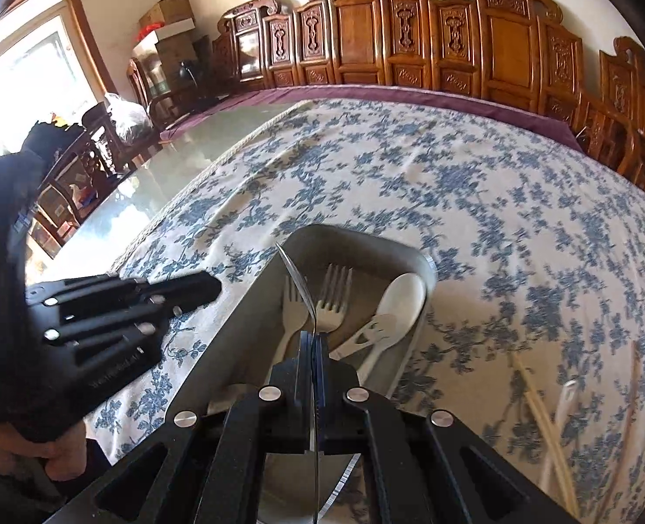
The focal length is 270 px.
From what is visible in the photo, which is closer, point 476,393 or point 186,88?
point 476,393

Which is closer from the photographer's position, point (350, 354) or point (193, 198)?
point (350, 354)

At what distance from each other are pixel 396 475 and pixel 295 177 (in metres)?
0.38

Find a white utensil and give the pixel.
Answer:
(565, 400)

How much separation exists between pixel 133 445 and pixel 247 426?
0.23 meters

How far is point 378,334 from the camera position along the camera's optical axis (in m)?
0.20

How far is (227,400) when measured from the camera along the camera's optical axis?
18.3 cm

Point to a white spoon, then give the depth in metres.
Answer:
(397,298), 0.205 metres

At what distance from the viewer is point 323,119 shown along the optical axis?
517mm

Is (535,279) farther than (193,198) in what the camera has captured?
No

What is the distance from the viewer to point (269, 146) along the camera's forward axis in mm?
479

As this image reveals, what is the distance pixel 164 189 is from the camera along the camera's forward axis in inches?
18.57

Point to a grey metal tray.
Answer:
[235, 329]

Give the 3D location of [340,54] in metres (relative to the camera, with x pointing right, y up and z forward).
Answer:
(0.098, 1.027, 1.041)

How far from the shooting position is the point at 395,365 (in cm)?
19.0

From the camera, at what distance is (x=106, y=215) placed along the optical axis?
49.1 centimetres

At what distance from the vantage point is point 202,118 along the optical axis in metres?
1.19

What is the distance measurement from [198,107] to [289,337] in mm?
1743

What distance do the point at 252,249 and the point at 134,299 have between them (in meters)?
0.18

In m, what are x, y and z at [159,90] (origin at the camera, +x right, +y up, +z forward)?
(-1.087, 1.188, 1.303)
